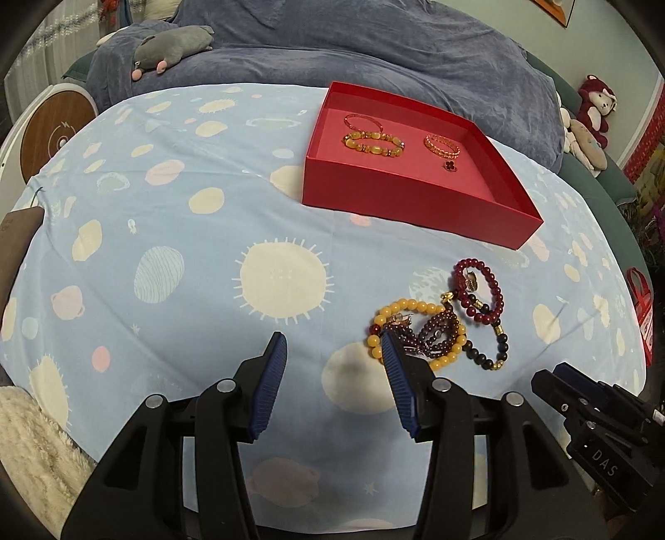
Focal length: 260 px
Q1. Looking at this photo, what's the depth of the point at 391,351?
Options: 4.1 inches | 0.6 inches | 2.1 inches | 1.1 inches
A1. 4.1 inches

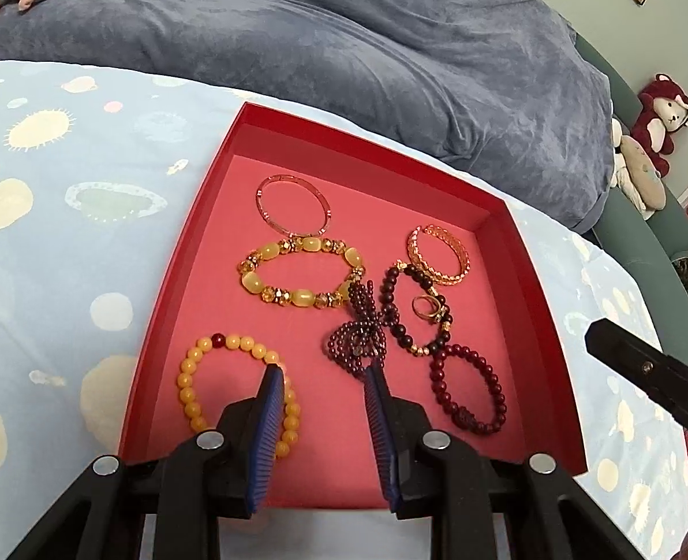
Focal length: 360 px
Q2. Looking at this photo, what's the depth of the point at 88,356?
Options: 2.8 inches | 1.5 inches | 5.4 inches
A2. 5.4 inches

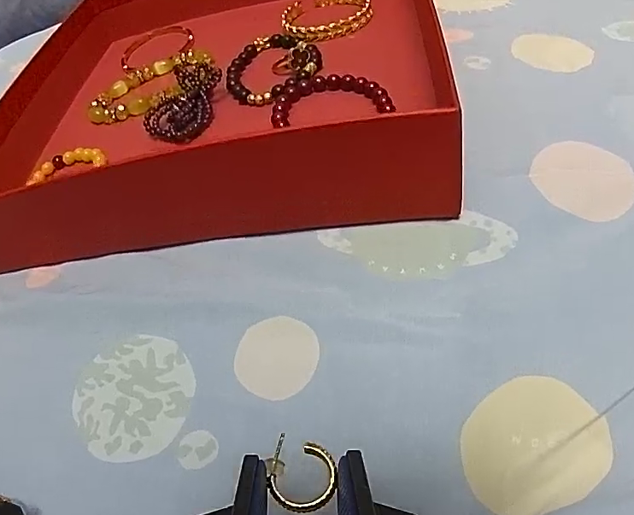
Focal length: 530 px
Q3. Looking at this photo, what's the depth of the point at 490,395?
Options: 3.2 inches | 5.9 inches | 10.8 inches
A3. 5.9 inches

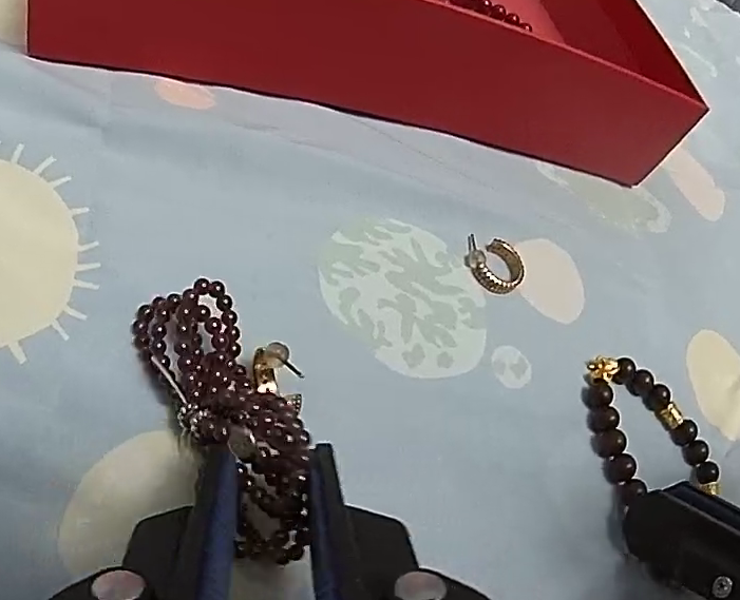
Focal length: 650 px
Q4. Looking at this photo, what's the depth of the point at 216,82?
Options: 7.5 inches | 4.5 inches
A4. 7.5 inches

